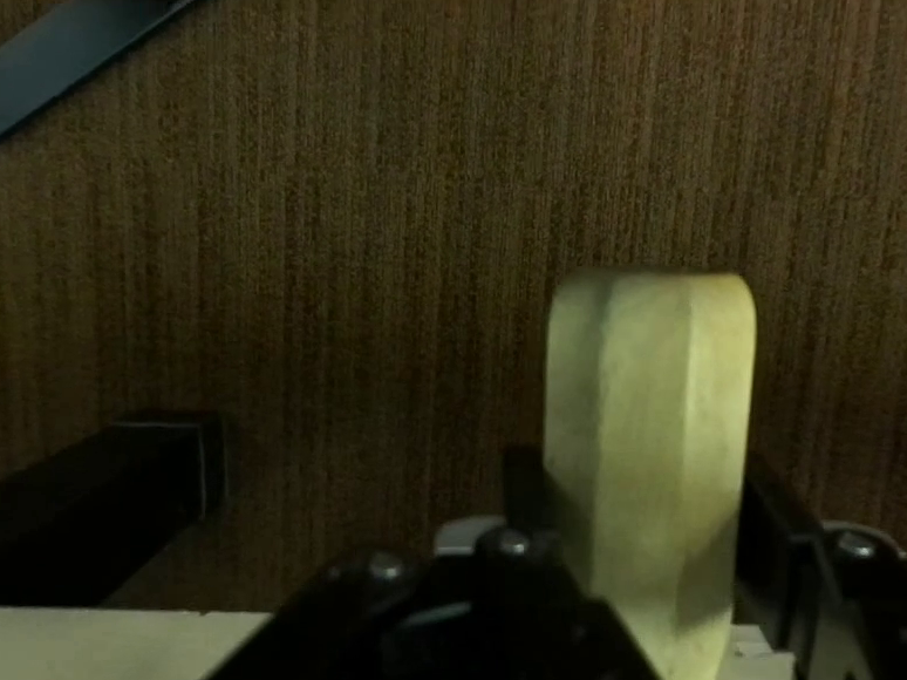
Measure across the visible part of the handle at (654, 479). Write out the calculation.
Actual span ≈ 3.1 cm
Edge pixels: (547, 475), (741, 484)
Span in the image = √((741 - 547)² + (484 - 475)²) = 194 px
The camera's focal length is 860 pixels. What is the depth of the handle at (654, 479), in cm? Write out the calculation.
Distance from the camera = focal length × actual span / span in the image = 860 × 3.1 / 194 = 13.7 cm
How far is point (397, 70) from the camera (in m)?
0.923
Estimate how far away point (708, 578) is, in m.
0.140
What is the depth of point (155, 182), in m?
0.955
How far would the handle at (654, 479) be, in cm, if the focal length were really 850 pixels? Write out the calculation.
Distance from the camera = focal length × actual span / span in the image = 850 × 3.1 / 194 = 13.6 cm
